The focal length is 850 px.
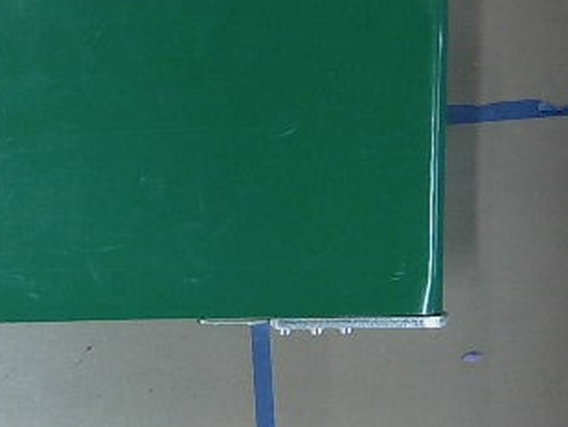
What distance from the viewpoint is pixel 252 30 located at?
14.65 inches

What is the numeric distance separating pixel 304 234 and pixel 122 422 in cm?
15.7

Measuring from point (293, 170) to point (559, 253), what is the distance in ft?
0.565

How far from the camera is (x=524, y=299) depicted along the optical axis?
46.7 centimetres

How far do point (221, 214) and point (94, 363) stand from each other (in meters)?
0.128

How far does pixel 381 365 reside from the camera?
1.520 ft

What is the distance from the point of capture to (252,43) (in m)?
0.373

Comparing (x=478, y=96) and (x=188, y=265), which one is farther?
(x=478, y=96)

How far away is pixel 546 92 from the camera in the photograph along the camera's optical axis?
1.499ft

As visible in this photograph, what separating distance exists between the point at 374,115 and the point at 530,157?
0.120 meters

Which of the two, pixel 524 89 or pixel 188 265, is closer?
pixel 188 265

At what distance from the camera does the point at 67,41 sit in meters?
0.365

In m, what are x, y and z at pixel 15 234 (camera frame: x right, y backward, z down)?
(-0.119, -0.371, 0.009)

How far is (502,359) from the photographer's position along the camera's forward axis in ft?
1.541

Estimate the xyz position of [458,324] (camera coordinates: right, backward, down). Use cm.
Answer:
(9.4, -46.5, 6.0)

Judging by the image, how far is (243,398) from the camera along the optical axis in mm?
458

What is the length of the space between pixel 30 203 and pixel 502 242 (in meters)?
0.247

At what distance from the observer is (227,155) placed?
0.377m

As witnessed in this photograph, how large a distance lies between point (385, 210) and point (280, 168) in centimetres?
5.1

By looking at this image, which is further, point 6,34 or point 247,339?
point 247,339

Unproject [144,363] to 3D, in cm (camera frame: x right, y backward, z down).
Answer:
(-7.5, -45.0, 8.0)
